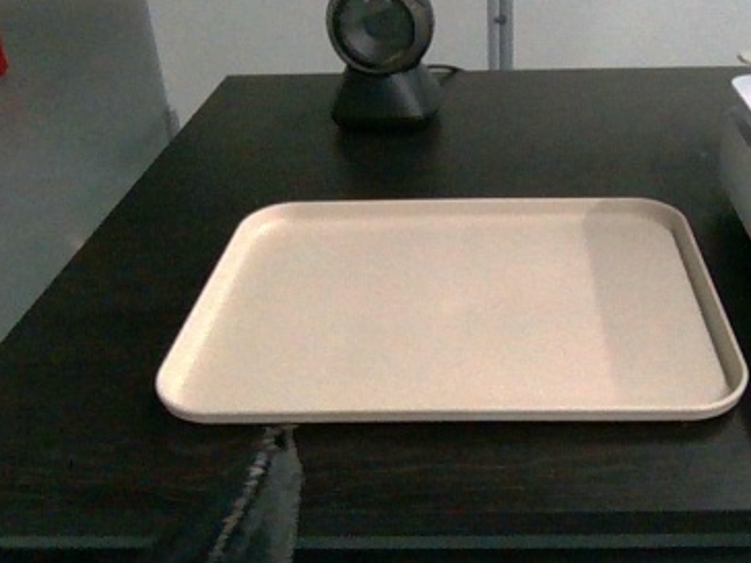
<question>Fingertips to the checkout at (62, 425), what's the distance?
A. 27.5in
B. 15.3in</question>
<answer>B</answer>
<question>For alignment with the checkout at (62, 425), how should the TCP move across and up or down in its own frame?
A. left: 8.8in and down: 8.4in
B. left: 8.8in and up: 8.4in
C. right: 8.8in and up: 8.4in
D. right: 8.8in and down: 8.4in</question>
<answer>A</answer>
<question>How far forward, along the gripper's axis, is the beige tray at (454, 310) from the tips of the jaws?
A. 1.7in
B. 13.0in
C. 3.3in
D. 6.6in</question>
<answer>B</answer>
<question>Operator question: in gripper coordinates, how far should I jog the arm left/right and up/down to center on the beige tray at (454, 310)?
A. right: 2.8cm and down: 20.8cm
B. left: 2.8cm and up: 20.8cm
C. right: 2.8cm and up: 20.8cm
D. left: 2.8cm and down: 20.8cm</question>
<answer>D</answer>
